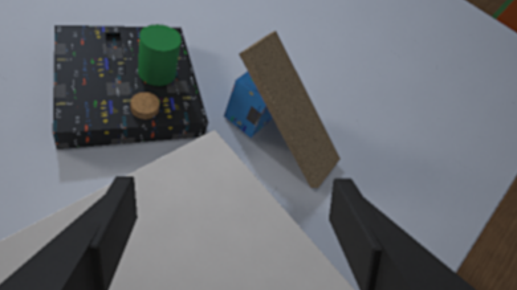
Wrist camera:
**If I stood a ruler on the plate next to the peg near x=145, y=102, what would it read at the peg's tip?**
8 millimetres

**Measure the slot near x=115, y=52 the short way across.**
17 millimetres

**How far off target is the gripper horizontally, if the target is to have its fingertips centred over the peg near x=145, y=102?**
183 millimetres

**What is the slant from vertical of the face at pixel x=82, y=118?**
90°

